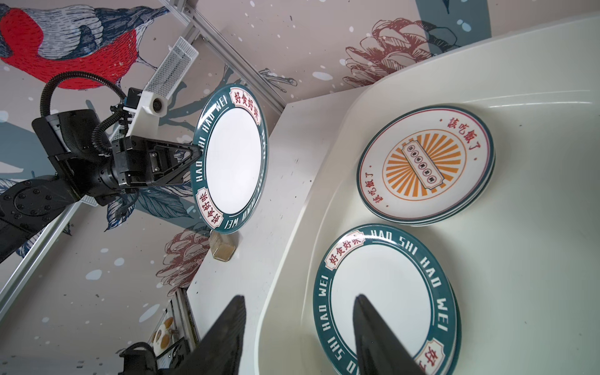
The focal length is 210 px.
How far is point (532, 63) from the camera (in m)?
0.232
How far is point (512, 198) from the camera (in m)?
0.237
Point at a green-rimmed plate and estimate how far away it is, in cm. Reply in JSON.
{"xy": [228, 173], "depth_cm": 29.2}
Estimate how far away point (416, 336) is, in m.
0.232
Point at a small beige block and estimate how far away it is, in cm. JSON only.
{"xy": [219, 241], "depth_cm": 57.7}
